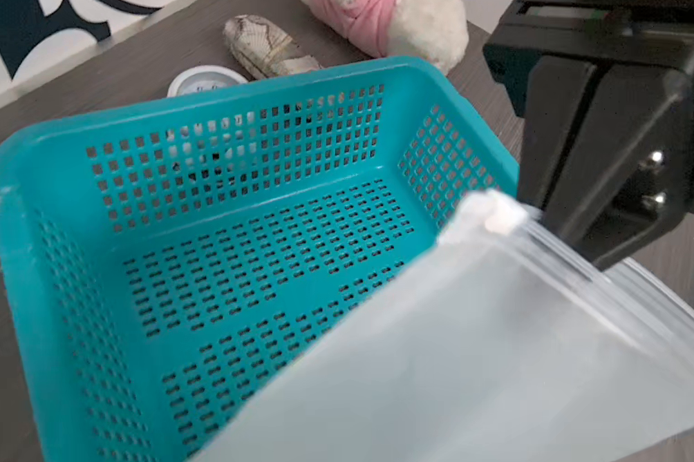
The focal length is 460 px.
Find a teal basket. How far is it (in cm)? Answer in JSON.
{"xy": [200, 222], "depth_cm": 40.7}
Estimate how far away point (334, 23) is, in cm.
56.9
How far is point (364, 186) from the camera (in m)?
0.473
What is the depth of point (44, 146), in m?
0.294
